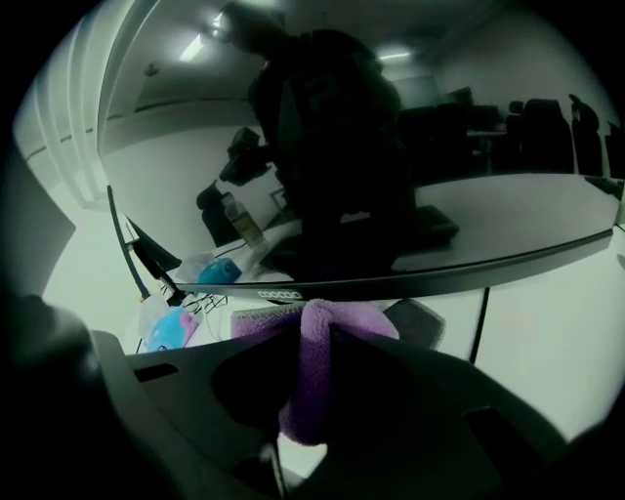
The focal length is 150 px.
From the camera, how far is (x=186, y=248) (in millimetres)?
1020

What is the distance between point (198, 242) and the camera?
43.90 inches

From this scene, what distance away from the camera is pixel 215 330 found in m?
0.284

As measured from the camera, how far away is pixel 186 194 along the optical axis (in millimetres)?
772

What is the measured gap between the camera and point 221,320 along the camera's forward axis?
0.308 meters

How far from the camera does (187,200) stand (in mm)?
834

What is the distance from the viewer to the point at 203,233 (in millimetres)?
1141

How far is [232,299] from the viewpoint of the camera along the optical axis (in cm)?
36.4

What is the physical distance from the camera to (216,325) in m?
0.297
